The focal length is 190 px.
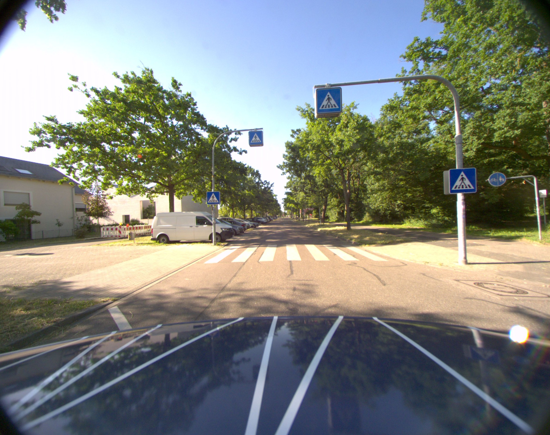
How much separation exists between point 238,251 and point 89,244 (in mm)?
12468

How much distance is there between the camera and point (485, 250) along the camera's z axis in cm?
791

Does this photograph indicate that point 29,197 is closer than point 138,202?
Yes

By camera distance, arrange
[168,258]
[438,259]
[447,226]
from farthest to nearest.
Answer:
[447,226]
[168,258]
[438,259]

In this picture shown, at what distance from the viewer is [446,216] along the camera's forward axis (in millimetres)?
16632

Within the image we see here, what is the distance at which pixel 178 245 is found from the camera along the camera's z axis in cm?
1303

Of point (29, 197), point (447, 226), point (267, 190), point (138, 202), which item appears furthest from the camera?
point (267, 190)

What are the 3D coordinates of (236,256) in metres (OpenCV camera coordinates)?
(-1.77, 1.64, 8.72)

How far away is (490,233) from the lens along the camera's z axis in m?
12.3

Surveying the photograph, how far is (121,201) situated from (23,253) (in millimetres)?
41953

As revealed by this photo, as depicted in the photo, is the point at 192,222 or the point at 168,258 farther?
the point at 192,222

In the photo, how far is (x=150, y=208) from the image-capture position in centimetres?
4521

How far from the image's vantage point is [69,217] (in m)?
25.0

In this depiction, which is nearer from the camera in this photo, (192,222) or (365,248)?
(365,248)

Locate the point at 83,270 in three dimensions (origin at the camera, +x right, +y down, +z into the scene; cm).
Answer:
(-687, 182, 691)

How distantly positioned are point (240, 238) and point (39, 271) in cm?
1055

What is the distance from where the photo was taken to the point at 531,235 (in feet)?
33.7

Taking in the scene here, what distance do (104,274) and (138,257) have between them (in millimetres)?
2778

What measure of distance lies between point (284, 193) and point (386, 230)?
49932 mm

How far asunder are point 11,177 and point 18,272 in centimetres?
2345

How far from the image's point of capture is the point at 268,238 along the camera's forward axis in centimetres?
1473

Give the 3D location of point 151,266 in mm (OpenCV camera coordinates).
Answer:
(-4717, 1759, 7317)

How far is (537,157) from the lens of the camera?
1341 centimetres
